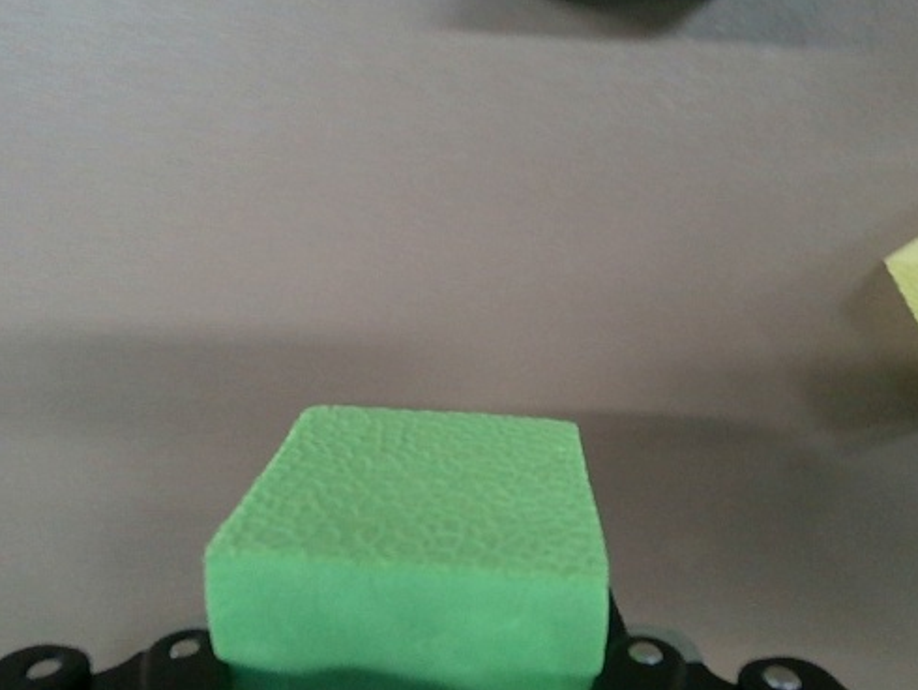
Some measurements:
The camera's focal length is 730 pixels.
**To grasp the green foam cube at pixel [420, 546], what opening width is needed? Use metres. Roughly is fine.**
0.06

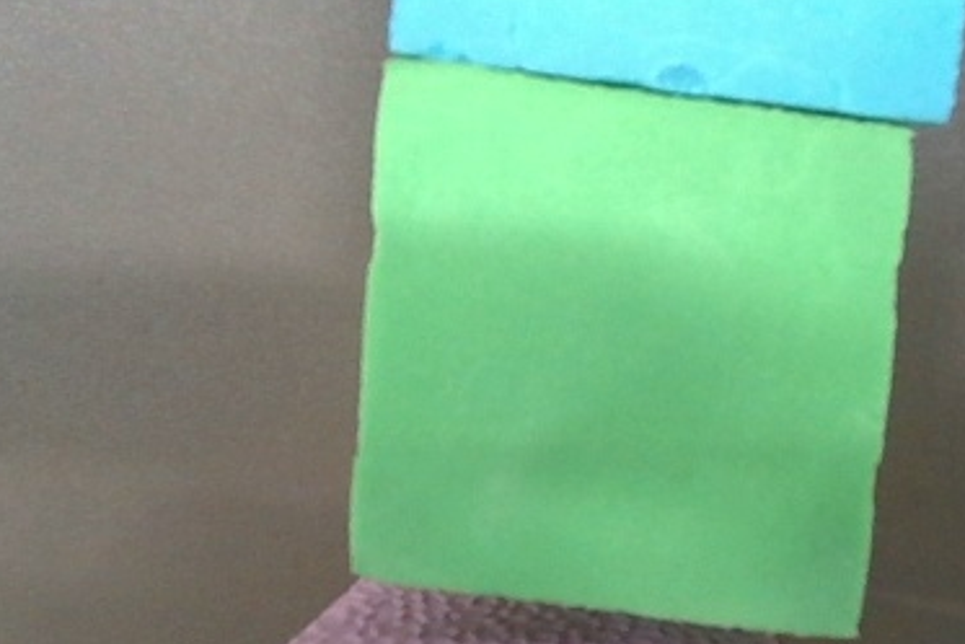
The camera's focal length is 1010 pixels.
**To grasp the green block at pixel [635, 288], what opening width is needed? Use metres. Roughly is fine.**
0.06

